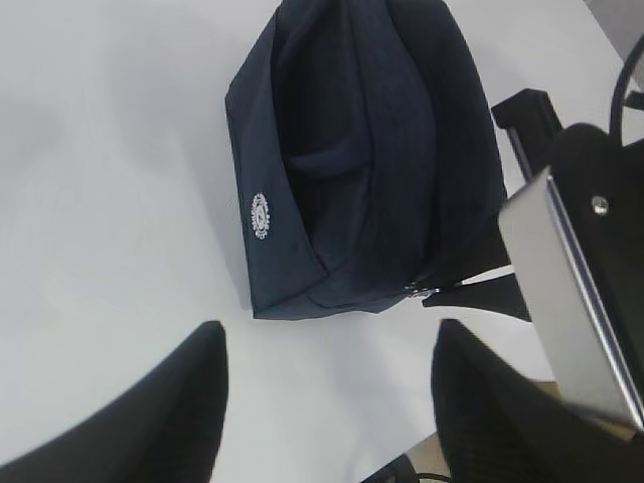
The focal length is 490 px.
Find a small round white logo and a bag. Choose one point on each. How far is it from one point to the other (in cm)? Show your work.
Small round white logo: at (260, 216), depth: about 34.3 cm
Bag: at (367, 163), depth: about 25.2 cm
Gap in the image plane: about 7.1 cm
Depth gap = 34.3 - 25.2 = 9.1 cm
Straight-line distance = sqrt(gap in the image plane^2 + depth gap^2) = sqrt(7.1^2 + 9.1^2) = 11.5 cm
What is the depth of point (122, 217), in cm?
39.4
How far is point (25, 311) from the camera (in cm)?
35.1
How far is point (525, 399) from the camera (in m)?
0.084
